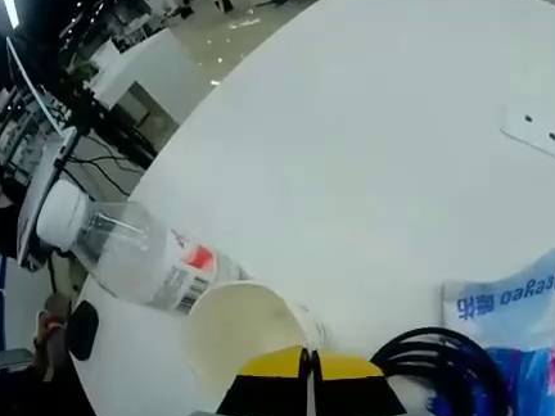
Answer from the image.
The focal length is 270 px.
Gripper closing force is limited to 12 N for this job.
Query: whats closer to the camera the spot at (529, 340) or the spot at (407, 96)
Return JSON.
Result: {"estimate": "spot at (529, 340)"}
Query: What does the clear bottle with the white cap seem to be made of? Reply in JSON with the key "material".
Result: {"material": "plastic"}
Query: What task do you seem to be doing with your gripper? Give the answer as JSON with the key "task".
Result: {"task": "reaching for or handling the cup on the white table"}
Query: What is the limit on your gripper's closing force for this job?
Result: 12 N
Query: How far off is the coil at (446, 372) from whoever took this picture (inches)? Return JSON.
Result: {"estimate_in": 4.6}
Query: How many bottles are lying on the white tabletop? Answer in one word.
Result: One
